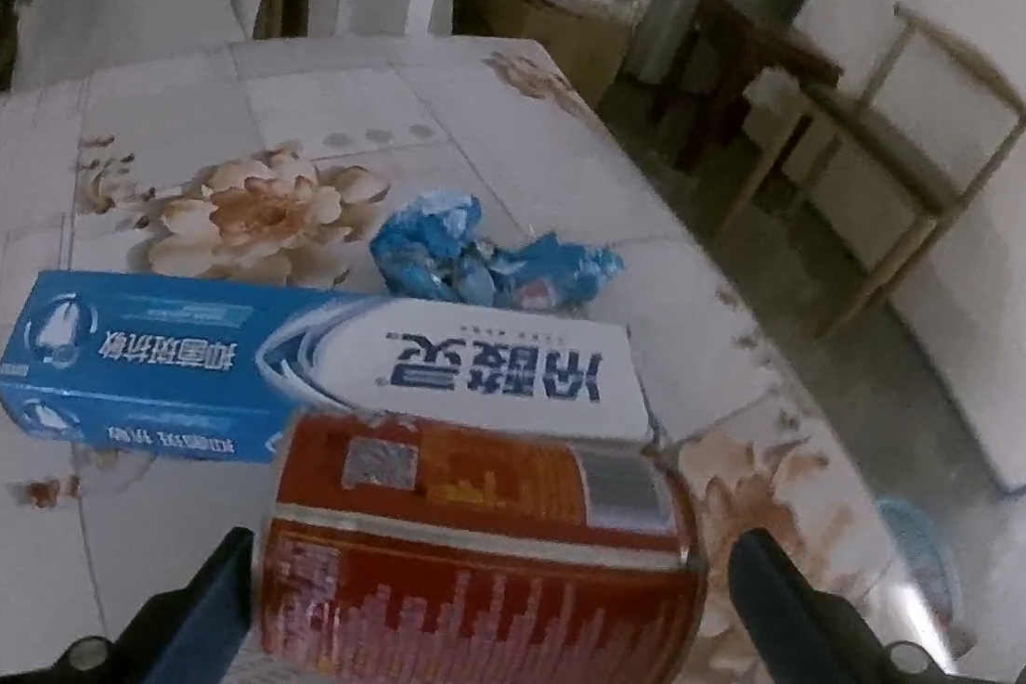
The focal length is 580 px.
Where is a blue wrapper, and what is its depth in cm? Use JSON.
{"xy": [426, 248], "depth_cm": 18.3}
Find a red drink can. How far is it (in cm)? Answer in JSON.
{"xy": [436, 558], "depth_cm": 9.2}
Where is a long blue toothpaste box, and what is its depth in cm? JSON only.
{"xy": [204, 369], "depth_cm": 13.5}
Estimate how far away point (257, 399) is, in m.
0.135
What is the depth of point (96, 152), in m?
0.217
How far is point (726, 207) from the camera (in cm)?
121.4
